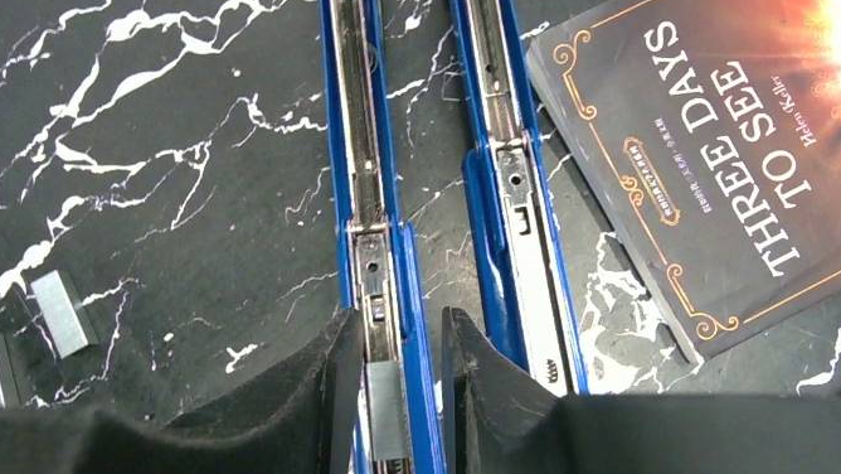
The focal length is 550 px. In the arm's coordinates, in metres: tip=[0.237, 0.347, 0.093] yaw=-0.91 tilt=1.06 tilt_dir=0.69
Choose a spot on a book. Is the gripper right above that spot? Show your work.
Book: at (747, 88)
Going straight down, the gripper lands at: (412, 330)
Error right in the image ~ 0.137 m
Error up in the image ~ 0.096 m
Image right, in the arm's axes = (cos(yaw), sin(yaw)) = (cos(-0.91), sin(-0.91)) = (0.614, -0.790)
Image up, in the arm's axes = (-sin(yaw), cos(yaw)) = (0.790, 0.614)
Move = error right * image right + error up * image up = 0.137 * (0.614, -0.790) + 0.096 * (0.790, 0.614) = (0.160, -0.049) m
Target = tip + move = (0.237, 0.347) + (0.160, -0.049) = (0.397, 0.298) m
Length of the move = sqrt(0.160**2 + (-0.049)**2) = 0.167 m
Lined up (within 0.02 m)? 0.167 >= 0.02, so no
